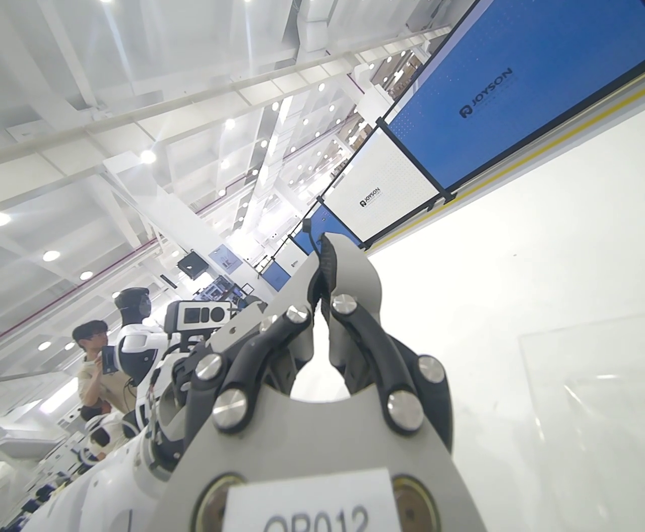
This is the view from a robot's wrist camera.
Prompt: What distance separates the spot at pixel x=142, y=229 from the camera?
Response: About 712.7 cm.

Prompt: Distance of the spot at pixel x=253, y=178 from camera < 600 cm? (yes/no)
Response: no

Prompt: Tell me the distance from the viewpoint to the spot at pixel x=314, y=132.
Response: Somewhere near 898.5 cm.

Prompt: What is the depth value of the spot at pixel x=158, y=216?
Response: The depth is 494.5 cm.

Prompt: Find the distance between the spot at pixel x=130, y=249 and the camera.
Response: 733.8 cm, roughly.

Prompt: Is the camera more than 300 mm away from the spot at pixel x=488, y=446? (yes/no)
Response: no

